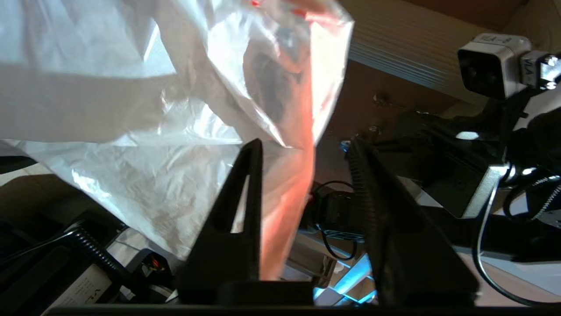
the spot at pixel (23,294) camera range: 37.5 cm
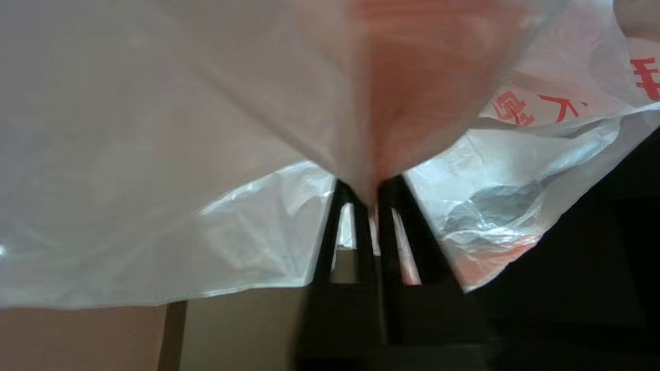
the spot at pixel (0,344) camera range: 28.7 cm
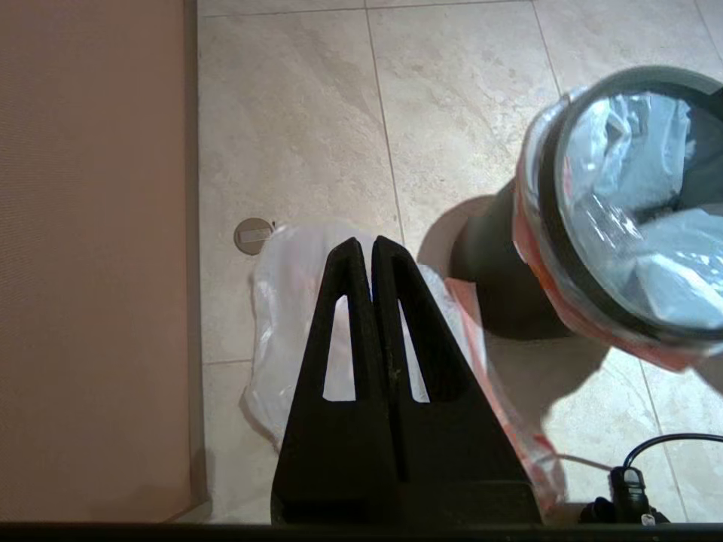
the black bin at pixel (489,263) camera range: 62.4 cm
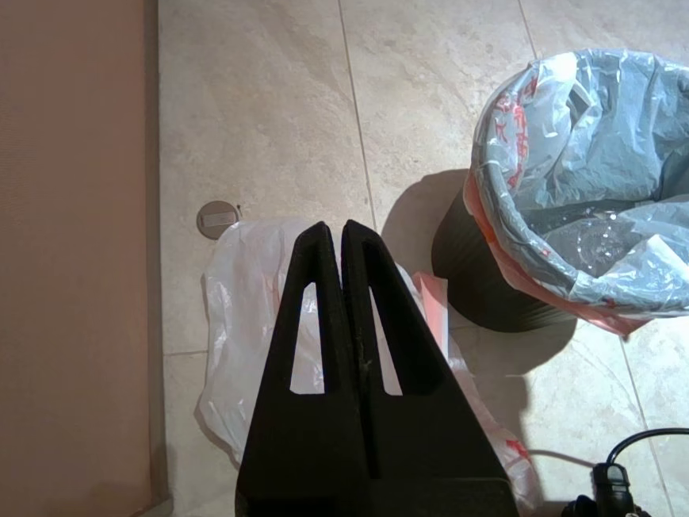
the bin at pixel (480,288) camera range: 63.4 cm
